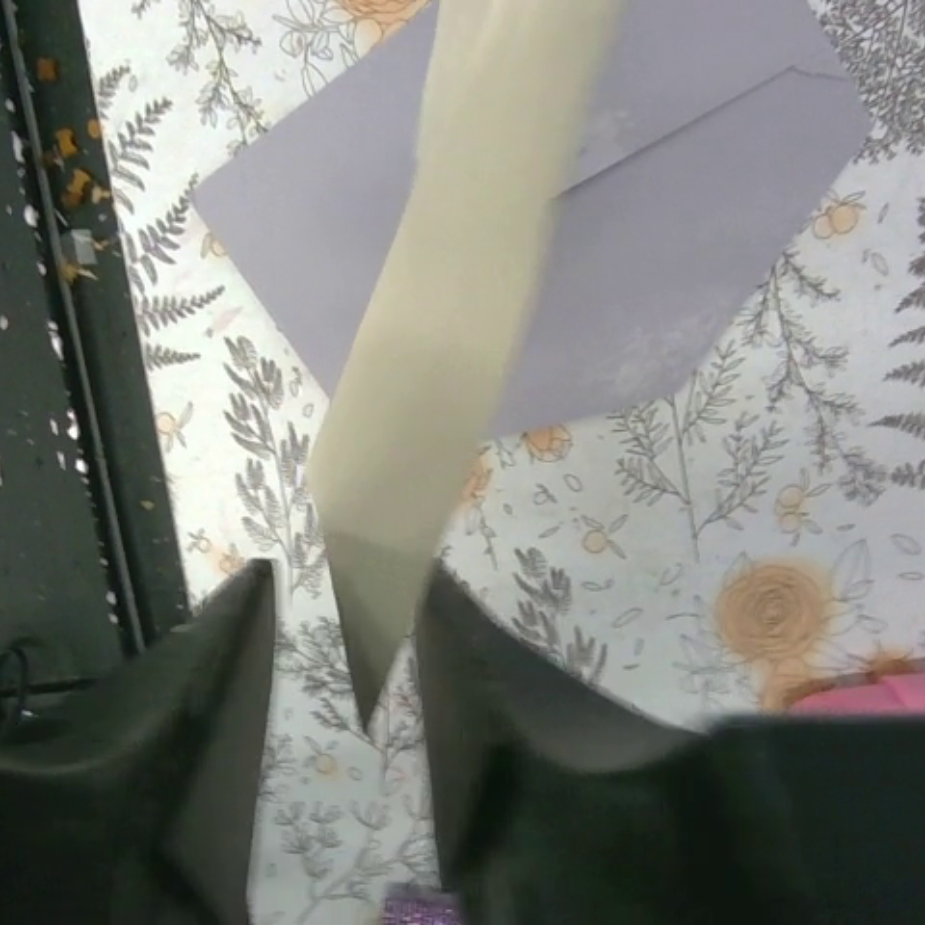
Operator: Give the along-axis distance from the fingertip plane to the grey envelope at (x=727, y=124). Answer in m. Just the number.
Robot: 0.208
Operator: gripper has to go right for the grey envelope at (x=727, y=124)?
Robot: yes
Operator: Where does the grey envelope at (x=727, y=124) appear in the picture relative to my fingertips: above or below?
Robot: above
